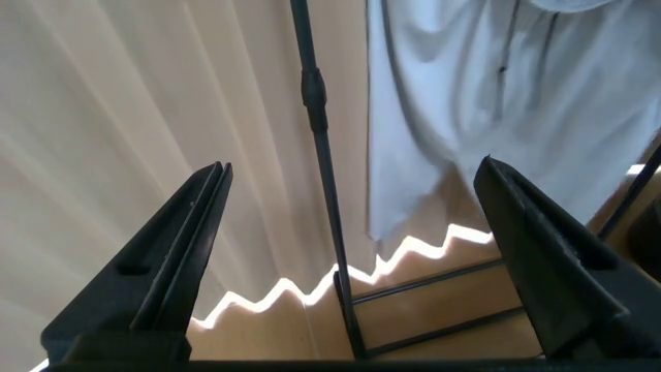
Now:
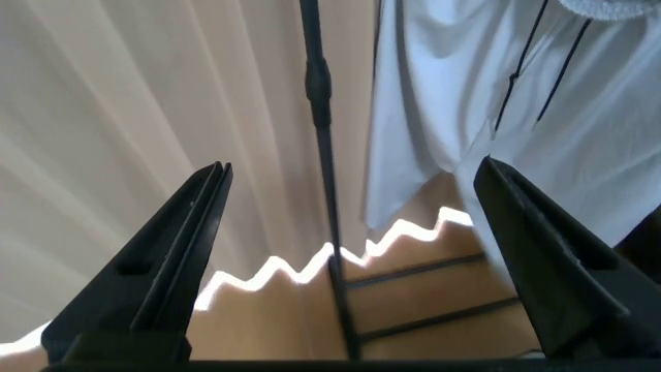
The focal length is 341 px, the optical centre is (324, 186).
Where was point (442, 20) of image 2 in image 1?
[427, 28]
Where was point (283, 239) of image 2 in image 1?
[290, 260]
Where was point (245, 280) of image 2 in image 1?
[254, 302]
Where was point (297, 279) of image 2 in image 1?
[306, 301]
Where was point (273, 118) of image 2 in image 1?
[274, 131]
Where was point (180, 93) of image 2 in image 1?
[186, 109]
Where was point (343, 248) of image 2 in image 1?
[350, 266]
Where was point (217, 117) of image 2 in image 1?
[221, 132]
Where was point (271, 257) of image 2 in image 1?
[280, 280]
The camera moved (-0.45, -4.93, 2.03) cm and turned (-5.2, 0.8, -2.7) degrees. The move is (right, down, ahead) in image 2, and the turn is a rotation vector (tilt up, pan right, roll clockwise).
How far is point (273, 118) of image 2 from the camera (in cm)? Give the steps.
In image 1: (274, 131)
Lens distortion: small
Corrected for the turn = (274, 131) rotated by (5.2, -0.8, 2.7) degrees = (272, 96)
Shift in y = 96 − 118 = -22 px
Pixels from centre = 96 − 186 = -90 px
Depth = (focal length × move down − pixels from centre × move ahead) ÷ shift = (341 × (-4.93) − (-90) × 2.03) ÷ (-22) = (-1681.13 − (-182.7)) ÷ (-22) = -1498.43 ÷ (-22) = 68.1 cm
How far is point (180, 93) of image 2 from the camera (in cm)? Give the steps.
In image 1: (186, 109)
Lens distortion: small
Corrected for the turn = (186, 109) rotated by (5.2, -0.8, 2.7) degrees = (181, 68)
Shift in y = 68 − 93 = -25 px
Pixels from centre = 68 − 186 = -118 px
Depth = (focal length × move down − pixels from centre × move ahead) ÷ shift = (341 × (-4.93) − (-118) × 2.03) ÷ (-25) = (-1681.13 − (-239.54)) ÷ (-25) = -1441.59 ÷ (-25) = 57.7 cm
